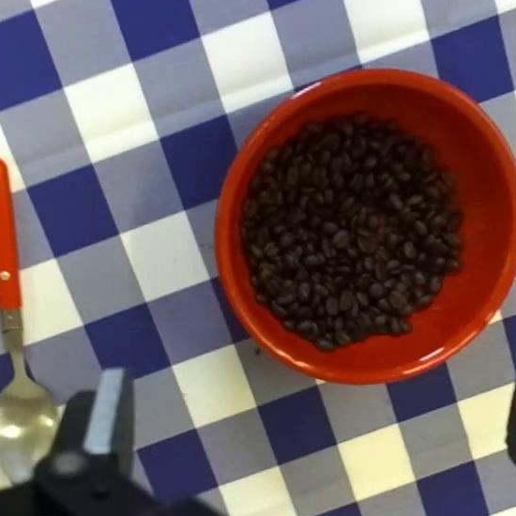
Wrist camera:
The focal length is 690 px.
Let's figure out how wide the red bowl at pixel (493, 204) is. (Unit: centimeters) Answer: Roughly 16.3 cm.
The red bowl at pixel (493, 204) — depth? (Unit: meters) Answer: 0.369 m.
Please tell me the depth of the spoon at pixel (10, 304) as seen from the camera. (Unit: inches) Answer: Looks like 15.9 in.
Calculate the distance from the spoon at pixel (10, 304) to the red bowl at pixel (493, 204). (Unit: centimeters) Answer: Close to 27.5 cm.
